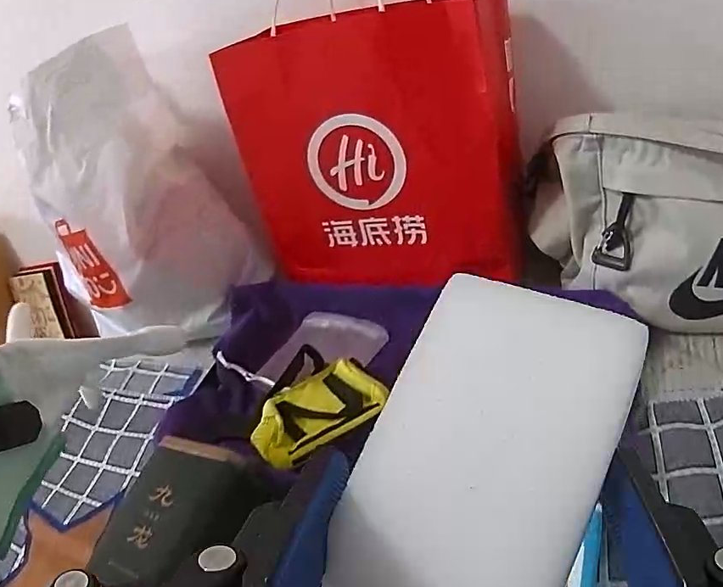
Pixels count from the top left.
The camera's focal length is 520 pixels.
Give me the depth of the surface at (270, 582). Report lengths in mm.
72 millimeters.
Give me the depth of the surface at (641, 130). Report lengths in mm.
333 millimeters.
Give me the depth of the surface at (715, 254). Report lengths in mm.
325 millimeters.
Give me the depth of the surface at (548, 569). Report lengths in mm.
84 millimeters.
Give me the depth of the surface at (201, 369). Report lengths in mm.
501 millimeters.
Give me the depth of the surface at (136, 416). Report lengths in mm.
470 millimeters.
